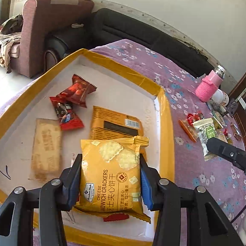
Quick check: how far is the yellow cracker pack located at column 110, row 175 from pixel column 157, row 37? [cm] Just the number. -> 158.6
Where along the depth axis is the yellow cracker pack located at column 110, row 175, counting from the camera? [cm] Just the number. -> 9.2
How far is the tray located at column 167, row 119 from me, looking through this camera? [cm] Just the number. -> 24.8
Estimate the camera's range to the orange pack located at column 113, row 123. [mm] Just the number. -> 198
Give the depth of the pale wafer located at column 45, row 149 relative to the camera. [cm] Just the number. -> 13.6
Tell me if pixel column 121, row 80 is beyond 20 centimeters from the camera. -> Yes
